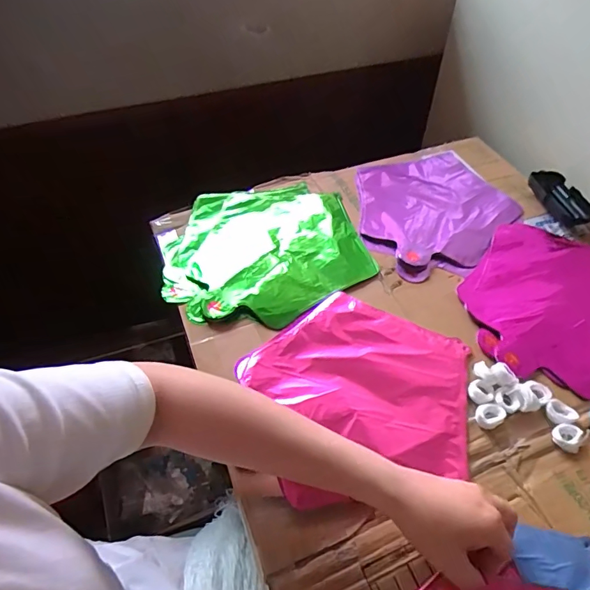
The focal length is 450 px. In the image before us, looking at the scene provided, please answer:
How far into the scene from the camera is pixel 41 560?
24.3cm

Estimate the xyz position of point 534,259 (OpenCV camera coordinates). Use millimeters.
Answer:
(316, -47, 591)

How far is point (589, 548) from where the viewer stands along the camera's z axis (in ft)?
1.233

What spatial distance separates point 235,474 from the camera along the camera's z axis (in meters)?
0.415

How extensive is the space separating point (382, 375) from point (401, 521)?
16.3 centimetres

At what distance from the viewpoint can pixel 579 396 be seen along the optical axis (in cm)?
47.5

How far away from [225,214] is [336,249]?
6.65 inches

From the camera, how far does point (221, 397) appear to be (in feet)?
1.185

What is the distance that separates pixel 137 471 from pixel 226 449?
2.152 ft

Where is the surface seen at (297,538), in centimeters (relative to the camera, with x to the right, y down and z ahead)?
(0.2, 21.5, 39.5)

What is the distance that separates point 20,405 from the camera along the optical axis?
10.58 inches

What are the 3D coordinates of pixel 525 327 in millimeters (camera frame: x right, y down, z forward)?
(267, 37, 518)

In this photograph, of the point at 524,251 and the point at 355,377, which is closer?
the point at 355,377

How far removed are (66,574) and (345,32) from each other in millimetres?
1187

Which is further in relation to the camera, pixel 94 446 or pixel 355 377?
pixel 355 377

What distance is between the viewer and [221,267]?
604 mm

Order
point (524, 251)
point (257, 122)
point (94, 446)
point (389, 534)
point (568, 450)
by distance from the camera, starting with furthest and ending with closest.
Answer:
point (257, 122) → point (524, 251) → point (568, 450) → point (389, 534) → point (94, 446)

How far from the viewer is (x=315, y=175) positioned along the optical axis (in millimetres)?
721

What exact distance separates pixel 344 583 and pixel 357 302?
0.947ft

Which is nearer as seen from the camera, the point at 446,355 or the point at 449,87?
the point at 446,355

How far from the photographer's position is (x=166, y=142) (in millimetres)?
979

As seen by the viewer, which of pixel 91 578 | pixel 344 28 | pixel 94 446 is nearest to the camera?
pixel 91 578

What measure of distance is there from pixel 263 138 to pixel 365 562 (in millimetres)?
857
